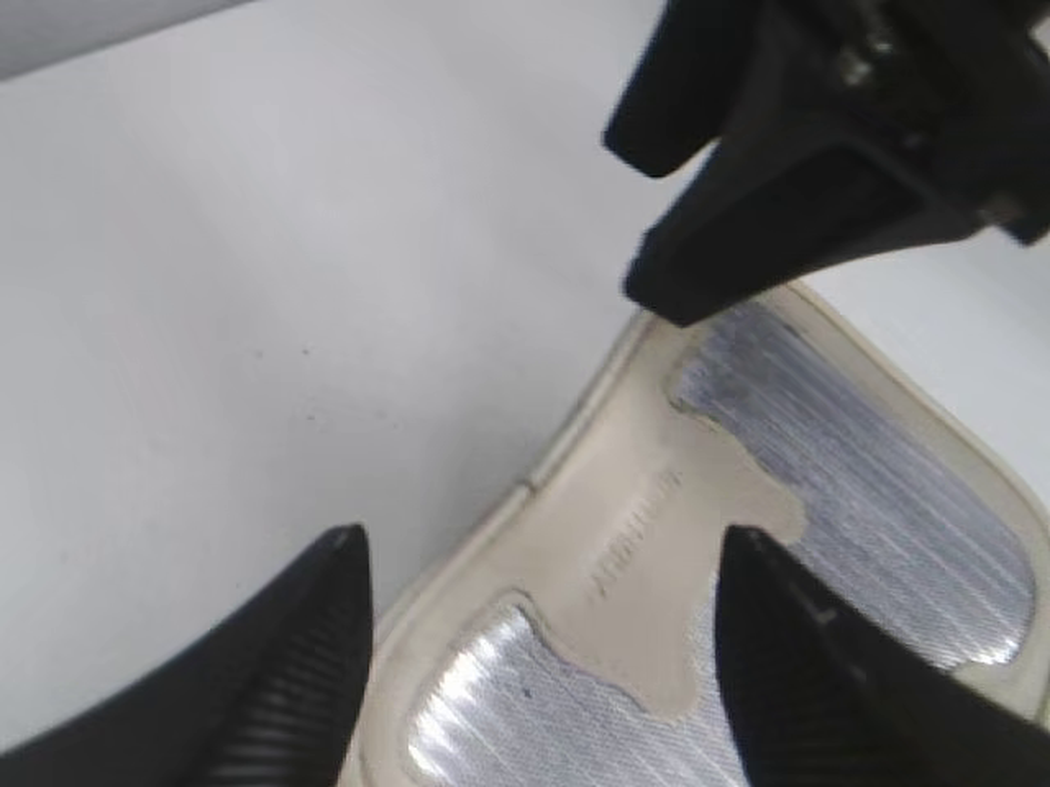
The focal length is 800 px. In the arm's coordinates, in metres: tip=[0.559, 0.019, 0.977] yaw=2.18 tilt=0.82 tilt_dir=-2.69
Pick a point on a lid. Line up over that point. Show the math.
Lid: at (658, 559)
Going straight down, the gripper lands at: (482, 656)
Gap right in the image ≈ 0.043 m
Gap up in the image ≈ 0.023 m
Image right, in the arm's axes = (cos(yaw), sin(yaw)) = (cos(2.18), sin(2.18)) = (-0.572, 0.820)
Image up, in the arm's axes = (-sin(yaw), cos(yaw)) = (-0.820, -0.572)
Move = gap right · image right + gap up · image up = 0.043 · (-0.572, 0.820) + 0.023 · (-0.820, -0.572) = (-0.043, 0.022) m
Goal = tip + move = (0.559, 0.019) + (-0.043, 0.022) = (0.516, 0.041) m
Distance to move = √((-0.043)² + 0.022²) = 0.048 m
Lined up before moving (within 0.02 m)? 0.048 ≥ 0.02, so no
